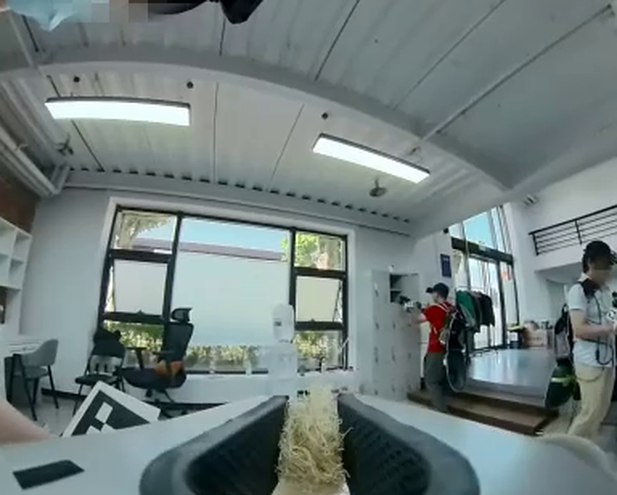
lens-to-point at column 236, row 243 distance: 3.52 m.
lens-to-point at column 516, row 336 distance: 4.88 m.
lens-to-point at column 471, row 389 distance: 2.36 m.
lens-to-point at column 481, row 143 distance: 2.21 m.
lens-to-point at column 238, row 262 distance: 3.46 m.
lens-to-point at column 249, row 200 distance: 3.36 m.
